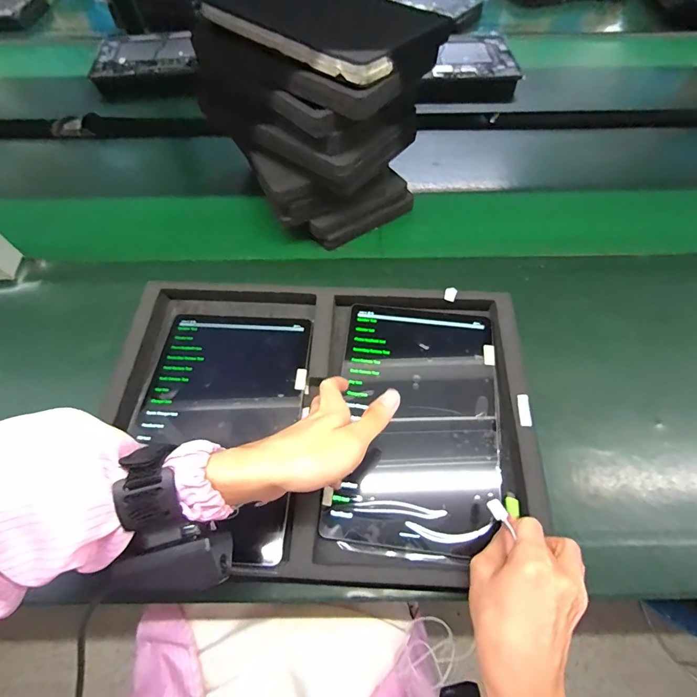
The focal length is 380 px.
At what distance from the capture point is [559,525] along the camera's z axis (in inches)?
15.03

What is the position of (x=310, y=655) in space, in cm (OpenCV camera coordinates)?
(-4.5, 37.0, 45.5)

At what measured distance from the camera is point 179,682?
416 mm

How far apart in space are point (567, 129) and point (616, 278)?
37.0 cm

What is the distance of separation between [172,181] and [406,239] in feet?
3.146

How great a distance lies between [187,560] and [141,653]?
13.66 inches

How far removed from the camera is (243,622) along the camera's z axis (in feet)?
1.594

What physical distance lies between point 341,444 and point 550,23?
118.2cm

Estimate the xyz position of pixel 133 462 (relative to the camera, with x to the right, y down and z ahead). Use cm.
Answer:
(-13.3, 7.0, 23.3)

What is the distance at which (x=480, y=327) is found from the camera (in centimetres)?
44.1

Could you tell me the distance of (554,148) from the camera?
668mm

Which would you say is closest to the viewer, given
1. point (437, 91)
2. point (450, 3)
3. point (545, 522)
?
point (545, 522)

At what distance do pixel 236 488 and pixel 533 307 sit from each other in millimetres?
410

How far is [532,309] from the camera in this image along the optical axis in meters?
0.475

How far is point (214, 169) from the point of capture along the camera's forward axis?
3.955 ft

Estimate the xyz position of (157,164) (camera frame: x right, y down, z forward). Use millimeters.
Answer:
(-567, -547, 1118)

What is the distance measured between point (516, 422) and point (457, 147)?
1.665 ft

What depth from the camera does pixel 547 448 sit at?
0.424 m

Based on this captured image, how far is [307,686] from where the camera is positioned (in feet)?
1.418

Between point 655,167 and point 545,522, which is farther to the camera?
point 655,167

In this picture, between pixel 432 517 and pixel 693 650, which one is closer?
pixel 432 517

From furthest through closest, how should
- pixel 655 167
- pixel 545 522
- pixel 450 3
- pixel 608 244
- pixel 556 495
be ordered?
pixel 450 3
pixel 655 167
pixel 608 244
pixel 556 495
pixel 545 522

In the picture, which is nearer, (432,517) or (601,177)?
(432,517)
